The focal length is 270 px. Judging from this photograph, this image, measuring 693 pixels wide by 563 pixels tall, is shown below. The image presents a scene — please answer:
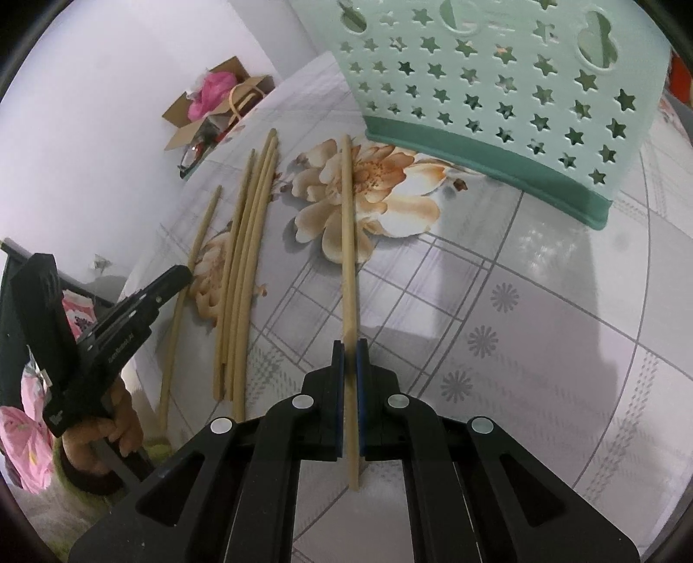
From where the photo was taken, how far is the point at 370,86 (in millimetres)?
132

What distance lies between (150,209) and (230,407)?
1.42 m

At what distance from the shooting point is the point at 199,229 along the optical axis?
215 millimetres

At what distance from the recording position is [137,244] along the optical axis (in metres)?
1.06

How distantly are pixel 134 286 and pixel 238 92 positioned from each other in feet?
2.98

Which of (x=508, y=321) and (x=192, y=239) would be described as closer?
(x=508, y=321)

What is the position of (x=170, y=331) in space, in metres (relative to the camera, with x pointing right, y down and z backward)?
(-0.157, 0.041, -0.184)

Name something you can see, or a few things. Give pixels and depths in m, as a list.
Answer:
- mint green utensil basket [498,87]: 0.082 m

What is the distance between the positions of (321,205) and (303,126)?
0.12 meters

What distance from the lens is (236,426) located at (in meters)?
0.06

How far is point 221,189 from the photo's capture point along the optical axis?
0.763 ft

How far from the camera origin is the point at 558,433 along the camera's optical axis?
0.262 feet

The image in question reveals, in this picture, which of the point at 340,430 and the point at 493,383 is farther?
the point at 493,383

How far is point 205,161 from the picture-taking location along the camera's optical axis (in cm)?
27.9

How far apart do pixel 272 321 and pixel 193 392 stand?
0.09 metres

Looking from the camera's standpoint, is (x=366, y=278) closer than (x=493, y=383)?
No

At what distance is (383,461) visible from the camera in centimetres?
10.4

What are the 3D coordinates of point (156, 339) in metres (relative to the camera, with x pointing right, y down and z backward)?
(-0.182, 0.050, -0.189)
